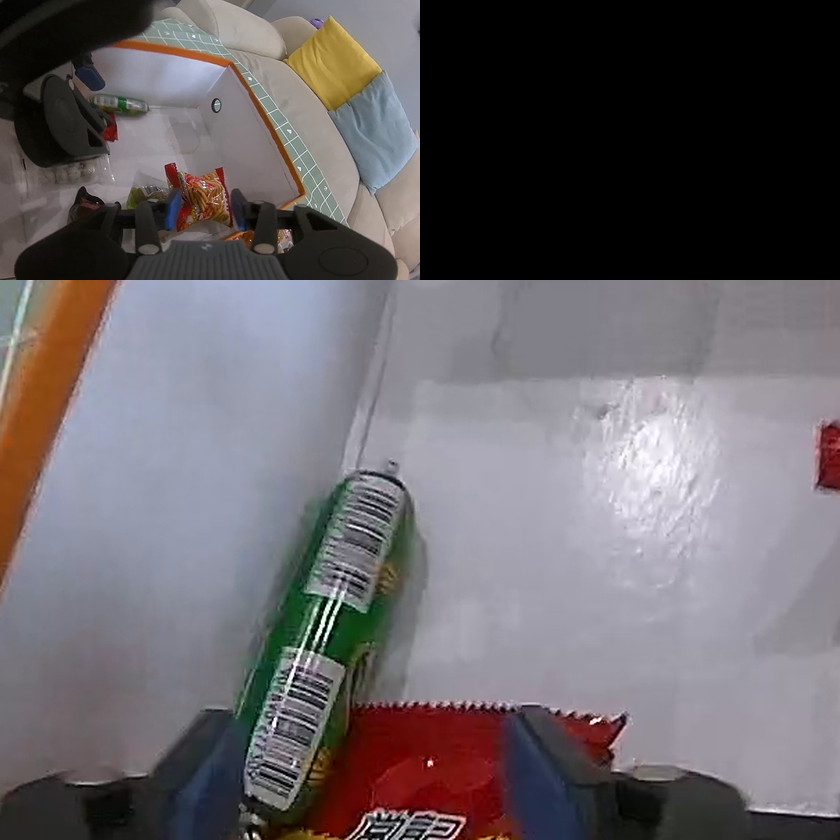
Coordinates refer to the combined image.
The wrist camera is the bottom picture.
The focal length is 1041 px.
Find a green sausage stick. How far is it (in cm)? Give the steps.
Pixel: (333, 629)
Opposite edges: (269, 629), (365, 668)
Span in pixels = √((365 - 269)² + (668 - 629)²) = 104 px
Real span ≈ 2.2 cm
Depth = focal length × real span / span in pixels = 1041 × 2.2 / 104 = 22.0 cm
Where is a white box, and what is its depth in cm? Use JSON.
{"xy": [91, 338], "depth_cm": 17.0}
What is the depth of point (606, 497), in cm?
24.1
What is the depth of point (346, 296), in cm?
26.6
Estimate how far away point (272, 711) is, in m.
0.207
